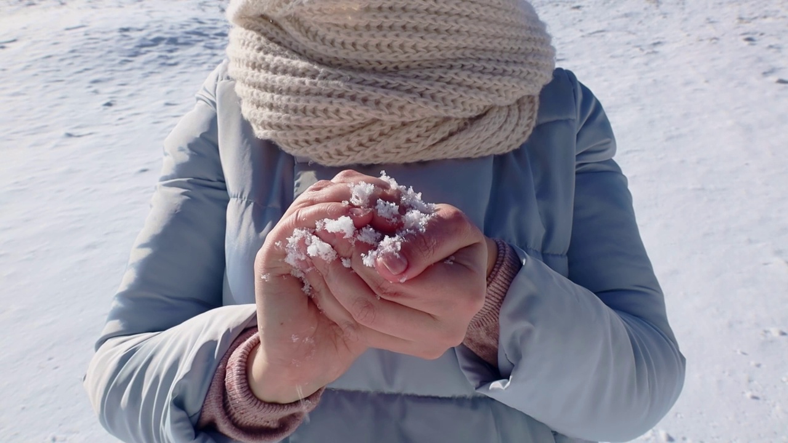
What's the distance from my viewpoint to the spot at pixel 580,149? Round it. 72 cm.
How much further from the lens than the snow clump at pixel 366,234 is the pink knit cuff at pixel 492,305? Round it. 9 cm.
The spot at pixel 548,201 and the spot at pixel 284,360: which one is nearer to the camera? The spot at pixel 284,360.
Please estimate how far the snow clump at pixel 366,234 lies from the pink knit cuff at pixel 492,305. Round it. 14 cm.
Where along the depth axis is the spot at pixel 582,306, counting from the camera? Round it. 59 cm.
